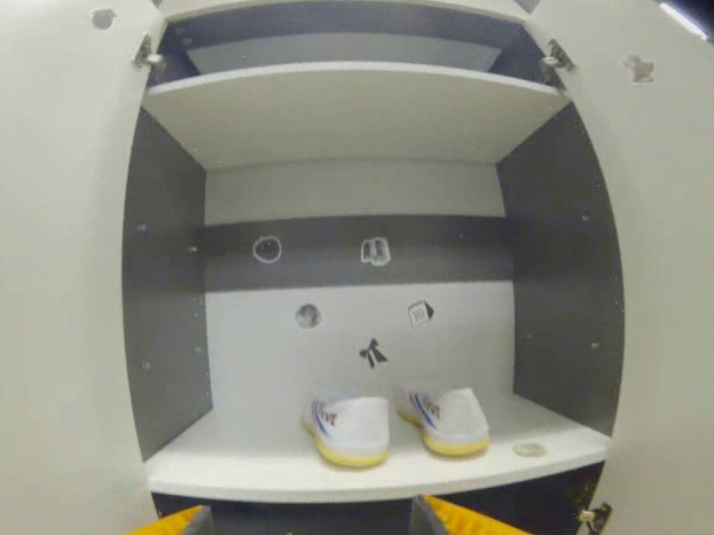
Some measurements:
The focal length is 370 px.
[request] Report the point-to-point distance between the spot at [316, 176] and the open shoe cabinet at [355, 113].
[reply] 17.2 centimetres
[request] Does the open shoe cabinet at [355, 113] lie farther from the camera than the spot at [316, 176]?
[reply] no
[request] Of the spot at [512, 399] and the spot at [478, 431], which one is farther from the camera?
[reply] the spot at [512, 399]
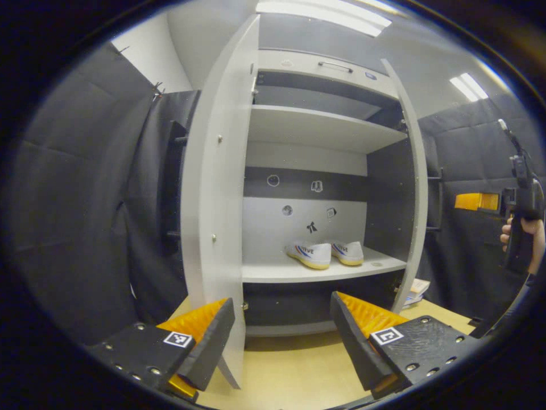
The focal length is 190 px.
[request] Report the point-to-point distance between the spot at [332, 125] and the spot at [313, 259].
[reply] 44.9 centimetres
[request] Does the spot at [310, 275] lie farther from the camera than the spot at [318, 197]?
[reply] no
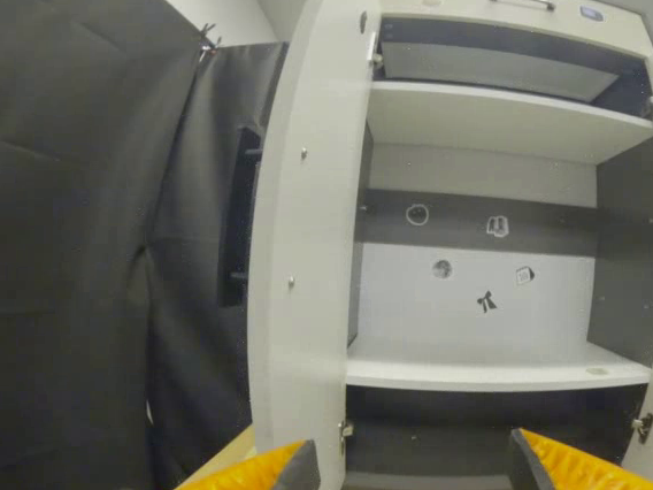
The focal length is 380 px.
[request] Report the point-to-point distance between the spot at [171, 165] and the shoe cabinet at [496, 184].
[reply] 85.3 centimetres
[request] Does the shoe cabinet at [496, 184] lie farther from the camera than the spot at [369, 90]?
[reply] yes
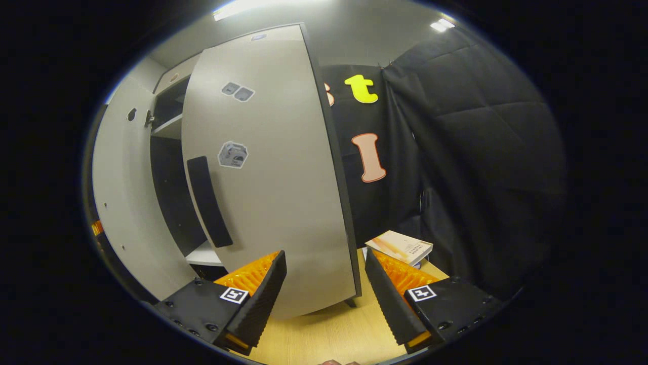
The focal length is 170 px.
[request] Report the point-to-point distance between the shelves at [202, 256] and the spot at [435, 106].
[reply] 119.2 centimetres
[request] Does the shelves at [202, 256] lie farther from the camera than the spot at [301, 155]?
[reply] yes
